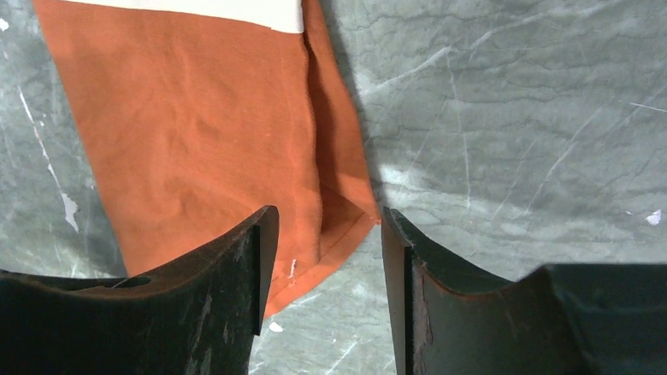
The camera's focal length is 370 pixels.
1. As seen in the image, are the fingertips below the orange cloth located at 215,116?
Yes.
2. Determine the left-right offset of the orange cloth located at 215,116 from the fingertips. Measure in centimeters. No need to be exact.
That's 6 cm to the left.
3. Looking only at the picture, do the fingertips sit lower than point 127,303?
No.
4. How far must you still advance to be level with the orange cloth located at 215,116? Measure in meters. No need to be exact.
0.05 m in the pointing direction.
